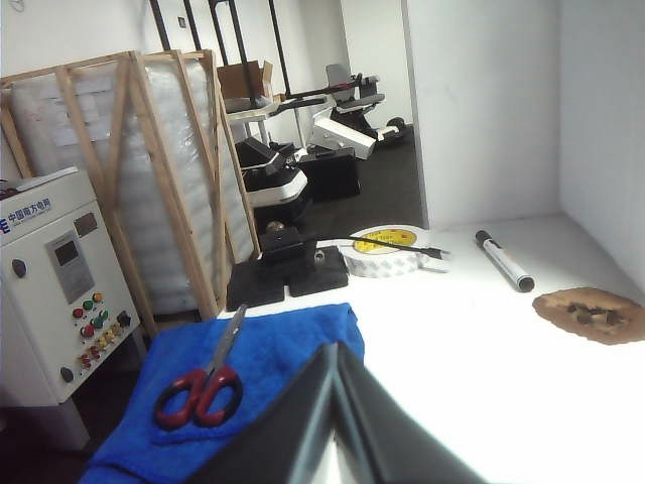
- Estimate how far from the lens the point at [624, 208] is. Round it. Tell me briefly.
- In camera coordinates, the point at [624, 208] has a depth of 44 cm.
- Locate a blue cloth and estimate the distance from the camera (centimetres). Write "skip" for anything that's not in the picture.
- [272, 373], 39 cm
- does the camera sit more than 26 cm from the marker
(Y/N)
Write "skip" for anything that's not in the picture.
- Y
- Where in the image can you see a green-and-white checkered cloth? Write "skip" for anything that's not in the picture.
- skip
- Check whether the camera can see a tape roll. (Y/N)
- Y
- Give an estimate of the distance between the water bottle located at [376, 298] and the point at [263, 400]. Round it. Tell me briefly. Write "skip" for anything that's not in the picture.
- skip
